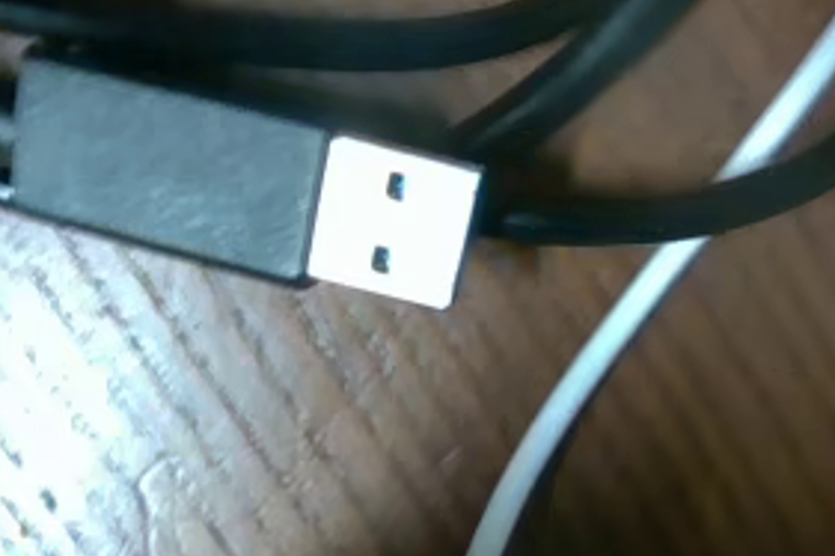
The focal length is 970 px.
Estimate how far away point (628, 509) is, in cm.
9.9
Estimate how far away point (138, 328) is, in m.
0.097
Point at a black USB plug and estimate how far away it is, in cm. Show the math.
Position in the image: (283, 200)
Edge pixels: (16, 129), (465, 246)
Span in pixels = sqrt((465 - 16)^2 + (246 - 129)^2) = 464 px
Real span ≈ 4.0 cm
Depth = focal length * real span / span in pixels = 970 * 4.0 / 464 = 8.4 cm
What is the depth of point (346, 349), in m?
0.097
